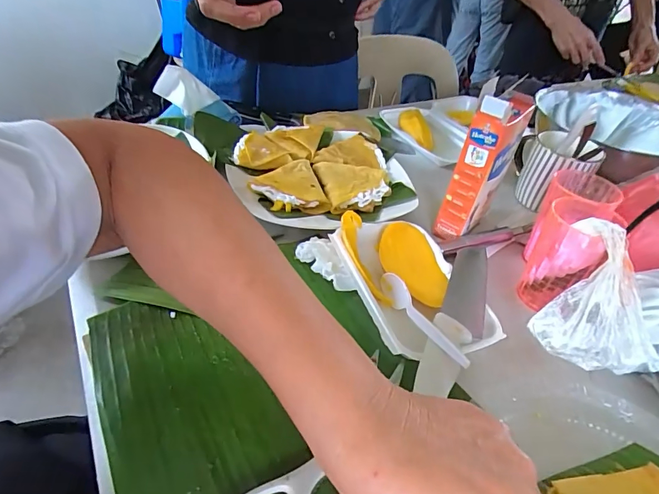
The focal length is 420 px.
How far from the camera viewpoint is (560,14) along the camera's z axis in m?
1.037

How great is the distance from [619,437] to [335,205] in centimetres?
33.7

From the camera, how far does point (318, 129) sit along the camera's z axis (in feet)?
2.047

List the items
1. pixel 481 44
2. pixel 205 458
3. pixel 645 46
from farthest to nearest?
1. pixel 481 44
2. pixel 645 46
3. pixel 205 458

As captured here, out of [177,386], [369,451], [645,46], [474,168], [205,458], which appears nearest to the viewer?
[369,451]

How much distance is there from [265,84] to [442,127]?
1.086 ft

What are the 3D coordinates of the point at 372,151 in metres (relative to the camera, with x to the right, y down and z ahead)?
(0.062, -0.137, 0.597)

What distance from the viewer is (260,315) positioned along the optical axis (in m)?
0.216

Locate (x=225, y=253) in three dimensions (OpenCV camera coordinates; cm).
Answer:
(-5.7, 0.4, 22.7)

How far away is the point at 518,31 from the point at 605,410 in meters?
1.184

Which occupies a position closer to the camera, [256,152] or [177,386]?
[177,386]

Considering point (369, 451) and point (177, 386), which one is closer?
point (369, 451)

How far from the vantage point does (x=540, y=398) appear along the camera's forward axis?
1.088 feet

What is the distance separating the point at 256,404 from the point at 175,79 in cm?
44.9

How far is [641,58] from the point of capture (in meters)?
1.082

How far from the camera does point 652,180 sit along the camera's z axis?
0.421 metres

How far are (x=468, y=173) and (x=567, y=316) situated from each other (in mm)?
180

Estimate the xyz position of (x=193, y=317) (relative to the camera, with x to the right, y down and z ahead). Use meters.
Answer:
(-0.116, 0.060, 0.356)

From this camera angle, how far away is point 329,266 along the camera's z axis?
41.9cm

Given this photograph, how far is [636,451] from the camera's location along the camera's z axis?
0.316 meters

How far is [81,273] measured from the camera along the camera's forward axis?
0.388 meters

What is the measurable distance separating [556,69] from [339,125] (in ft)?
2.642

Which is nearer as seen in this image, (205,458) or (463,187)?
(205,458)
